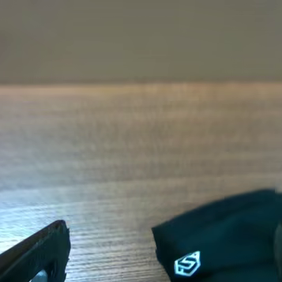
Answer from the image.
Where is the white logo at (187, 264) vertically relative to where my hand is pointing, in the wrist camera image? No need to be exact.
down: 3 inches
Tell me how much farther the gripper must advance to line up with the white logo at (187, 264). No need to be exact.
2 inches
